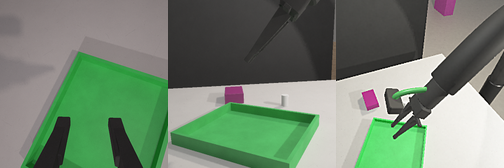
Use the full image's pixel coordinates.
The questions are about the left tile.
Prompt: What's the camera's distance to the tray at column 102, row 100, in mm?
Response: 249 mm

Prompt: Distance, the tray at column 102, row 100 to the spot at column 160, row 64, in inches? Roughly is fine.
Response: 5 in

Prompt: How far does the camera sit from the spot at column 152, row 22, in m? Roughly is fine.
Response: 0.28 m

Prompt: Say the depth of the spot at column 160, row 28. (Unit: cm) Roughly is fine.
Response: 28 cm

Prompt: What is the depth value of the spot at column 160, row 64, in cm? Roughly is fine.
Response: 25 cm

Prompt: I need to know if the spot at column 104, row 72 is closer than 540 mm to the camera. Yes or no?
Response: yes

